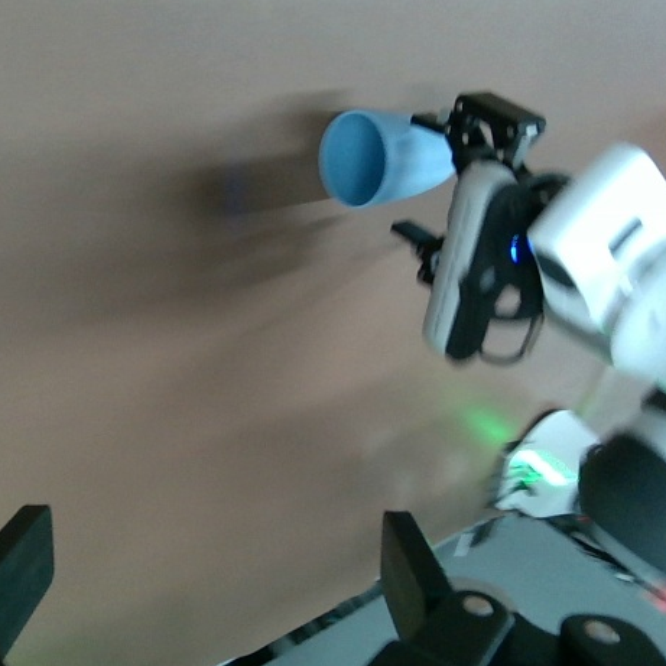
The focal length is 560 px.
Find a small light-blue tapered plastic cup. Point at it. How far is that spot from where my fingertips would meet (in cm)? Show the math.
Where the fingertips would meet: at (217, 541), depth ~ 16.4 cm
Small light-blue tapered plastic cup: at (379, 158), depth ~ 43.3 cm
Ahead = object depth - fingertip depth = 43.3 - 16.4 = 26.9 cm
Right of the fingertips ~ 10.8 cm
Down from the fingertips ~ -19.5 cm
Total distance = sqrt(ahead**2 + right**2 + down**2) = sqrt(26.9**2 + 10.8**2 + (-19.5)**2) = 34.9 cm
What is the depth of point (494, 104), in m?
0.378
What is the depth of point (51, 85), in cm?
35.6
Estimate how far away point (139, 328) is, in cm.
47.3
